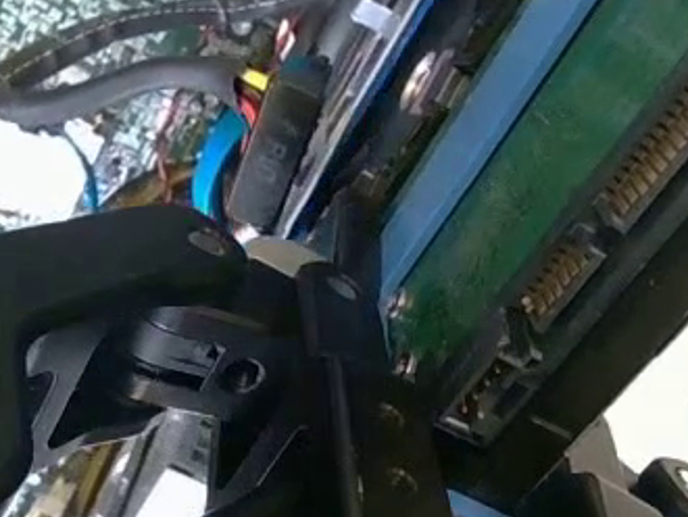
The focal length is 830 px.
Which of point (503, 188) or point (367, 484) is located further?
point (503, 188)

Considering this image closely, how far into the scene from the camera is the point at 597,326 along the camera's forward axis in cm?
9.7

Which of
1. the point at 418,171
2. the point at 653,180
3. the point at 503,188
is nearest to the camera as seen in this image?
the point at 653,180

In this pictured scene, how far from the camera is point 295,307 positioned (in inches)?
4.46

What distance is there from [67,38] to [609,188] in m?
0.115

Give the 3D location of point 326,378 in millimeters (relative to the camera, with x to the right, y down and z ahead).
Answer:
(-2, 14, 94)

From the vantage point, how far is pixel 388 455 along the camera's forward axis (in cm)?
8.5

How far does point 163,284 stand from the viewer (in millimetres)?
102

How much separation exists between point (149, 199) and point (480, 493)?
0.600 ft

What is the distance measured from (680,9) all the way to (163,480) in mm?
164

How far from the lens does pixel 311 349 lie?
0.334 ft

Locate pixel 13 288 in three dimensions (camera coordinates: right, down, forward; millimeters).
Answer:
(-34, 3, 86)

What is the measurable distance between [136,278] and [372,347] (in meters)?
0.030

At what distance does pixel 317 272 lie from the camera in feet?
0.393

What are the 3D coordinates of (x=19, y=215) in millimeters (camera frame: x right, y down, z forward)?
(-128, -17, 334)

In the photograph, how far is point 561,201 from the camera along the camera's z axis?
10.1cm

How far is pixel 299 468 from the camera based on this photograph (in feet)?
0.294

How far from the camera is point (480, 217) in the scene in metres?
0.118

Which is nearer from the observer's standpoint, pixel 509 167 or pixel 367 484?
pixel 367 484

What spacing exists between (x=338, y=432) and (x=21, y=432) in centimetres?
3.1

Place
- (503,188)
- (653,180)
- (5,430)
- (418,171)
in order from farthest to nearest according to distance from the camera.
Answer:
(418,171), (503,188), (653,180), (5,430)

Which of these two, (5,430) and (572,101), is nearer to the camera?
(5,430)

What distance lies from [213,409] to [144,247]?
2.3 cm
